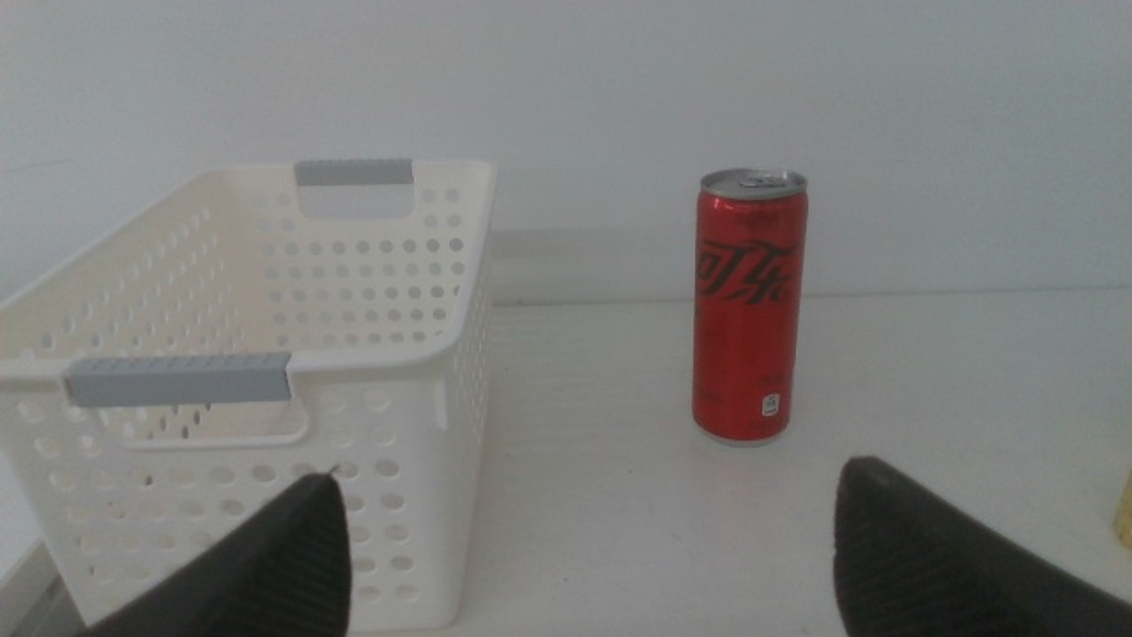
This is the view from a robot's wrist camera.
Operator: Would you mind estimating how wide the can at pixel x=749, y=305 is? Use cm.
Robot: 5.2 centimeters
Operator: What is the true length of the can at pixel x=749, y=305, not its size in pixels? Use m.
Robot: 0.148 meters
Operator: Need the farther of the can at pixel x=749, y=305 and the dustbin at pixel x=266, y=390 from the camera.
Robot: the can
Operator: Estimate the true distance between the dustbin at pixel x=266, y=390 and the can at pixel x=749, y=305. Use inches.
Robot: 9.3 inches
